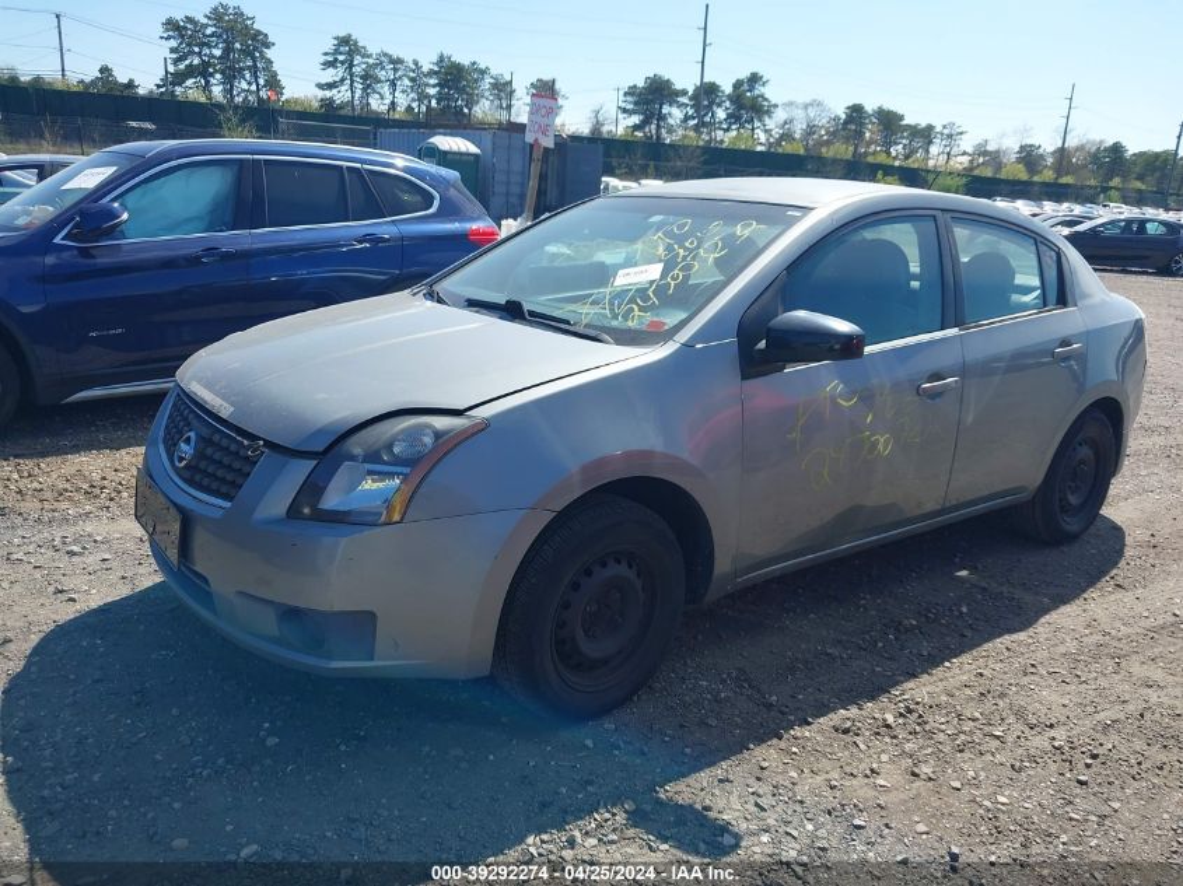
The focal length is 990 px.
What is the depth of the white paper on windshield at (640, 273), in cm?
373.6
